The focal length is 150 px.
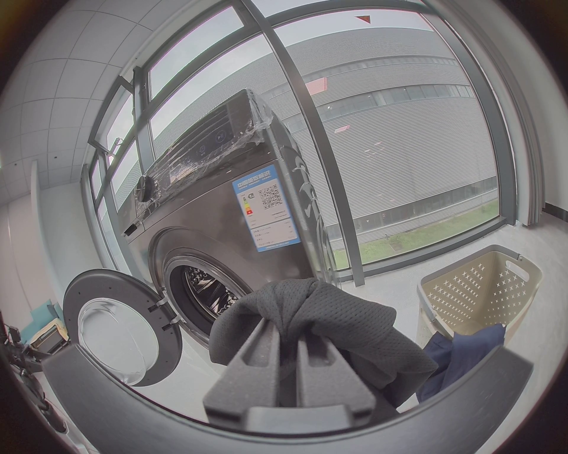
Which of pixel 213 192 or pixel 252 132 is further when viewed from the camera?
pixel 213 192

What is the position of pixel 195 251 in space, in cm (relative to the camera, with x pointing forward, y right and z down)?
(28.2, -17.7, 4.9)

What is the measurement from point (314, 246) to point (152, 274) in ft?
1.63

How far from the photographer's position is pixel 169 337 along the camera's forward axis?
1.163 ft

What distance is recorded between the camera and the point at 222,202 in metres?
0.22

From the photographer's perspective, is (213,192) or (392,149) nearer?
(213,192)

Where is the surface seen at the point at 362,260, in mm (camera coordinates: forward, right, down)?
(984, 543, 237)

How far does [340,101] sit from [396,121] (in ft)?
1.19

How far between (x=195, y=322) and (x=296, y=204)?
49.2cm

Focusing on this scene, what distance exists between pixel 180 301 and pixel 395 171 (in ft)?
4.00

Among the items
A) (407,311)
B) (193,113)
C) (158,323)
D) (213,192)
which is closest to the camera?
(213,192)

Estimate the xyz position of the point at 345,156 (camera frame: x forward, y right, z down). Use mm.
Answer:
(830, 369, -419)

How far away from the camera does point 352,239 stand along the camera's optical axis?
813 mm

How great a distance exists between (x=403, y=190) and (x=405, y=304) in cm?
66.6

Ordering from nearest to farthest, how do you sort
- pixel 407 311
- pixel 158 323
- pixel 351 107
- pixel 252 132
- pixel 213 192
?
pixel 252 132, pixel 213 192, pixel 158 323, pixel 407 311, pixel 351 107

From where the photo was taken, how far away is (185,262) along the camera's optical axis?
0.29 m

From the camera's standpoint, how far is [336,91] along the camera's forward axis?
71.9 centimetres

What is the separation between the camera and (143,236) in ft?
1.06

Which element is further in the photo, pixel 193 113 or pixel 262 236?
pixel 193 113

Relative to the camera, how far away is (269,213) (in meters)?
0.21

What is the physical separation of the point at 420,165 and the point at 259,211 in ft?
3.56

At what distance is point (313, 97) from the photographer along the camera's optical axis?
2.485 feet

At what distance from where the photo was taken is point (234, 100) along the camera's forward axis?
174 millimetres
